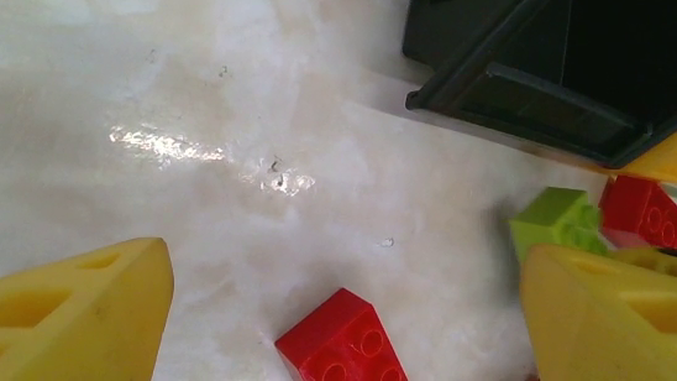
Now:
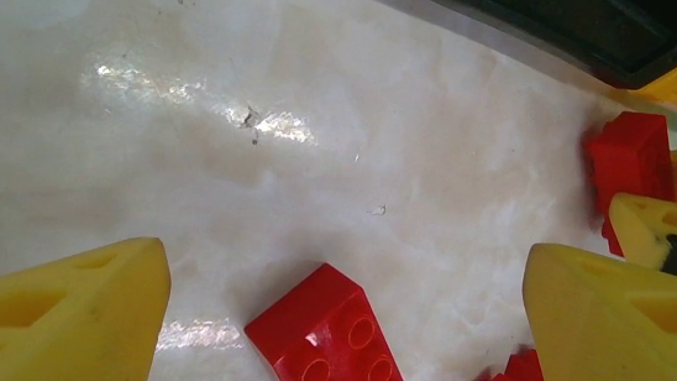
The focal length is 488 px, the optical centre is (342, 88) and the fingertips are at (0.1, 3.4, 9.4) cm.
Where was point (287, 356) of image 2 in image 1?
[309, 361]
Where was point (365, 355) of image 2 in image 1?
[376, 363]
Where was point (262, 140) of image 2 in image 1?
[286, 182]
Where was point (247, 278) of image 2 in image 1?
[276, 298]
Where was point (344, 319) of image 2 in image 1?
[357, 332]
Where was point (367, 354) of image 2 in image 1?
[379, 362]
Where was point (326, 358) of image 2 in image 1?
[342, 362]
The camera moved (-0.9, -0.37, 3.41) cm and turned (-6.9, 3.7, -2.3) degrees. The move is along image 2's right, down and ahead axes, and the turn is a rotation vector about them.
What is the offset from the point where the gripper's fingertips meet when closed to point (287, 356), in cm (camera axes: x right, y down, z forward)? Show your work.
In image 1: (309, 361)
Lens distortion: small
With the camera's turn undone = (309, 361) rotated by (6.9, -3.7, 2.3) degrees = (271, 288)
Shift in y = 288 − 356 = -68 px
Pixels from centre = 288 − 88 = 200 px
Depth = (focal length × move down − pixels from centre × move ahead) / shift = (488 × (-0.37) − 200 × 3.41) / (-68) = (-180.56 − 682) / (-68) = -862.56 / (-68) = 12.7 cm
Right of the camera = (x − centre x) × depth / focal length = (287 − 342) × 12.7 / 488 = -1.4 cm
Down from the camera = (y − centre y) × depth / focal length = (356 − 88) × 12.7 / 488 = 7.0 cm
Offset = (right, down, depth) − fingertips = (-1.4, 7.0, 12.7) − (0.1, 3.4, 9.4) = (-1.5, 3.6, 3.3) cm
Would the fingertips close on that exact spot? no
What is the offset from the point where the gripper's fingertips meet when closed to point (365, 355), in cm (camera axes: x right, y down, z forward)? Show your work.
In image 1: (376, 363)
Lens distortion: small
With the camera's turn undone = (376, 363) rotated by (6.9, -3.7, 2.3) degrees = (334, 290)
Shift in y = 290 − 355 = -65 px
Pixels from centre = 290 − 88 = 202 px
Depth = (focal length × move down − pixels from centre × move ahead) / shift = (488 × (-0.37) − 202 × 3.41) / (-65) = (-180.56 − 688.82) / (-65) = -869.38 / (-65) = 13.4 cm
Right of the camera = (x − centre x) × depth / focal length = (365 − 342) × 13.4 / 488 = 0.6 cm
Down from the camera = (y − centre y) × depth / focal length = (355 − 88) × 13.4 / 488 = 7.3 cm
Offset = (right, down, depth) − fingertips = (0.6, 7.3, 13.4) − (0.1, 3.4, 9.4) = (0.5, 3.9, 4.0) cm
Would the fingertips close on that exact spot? no
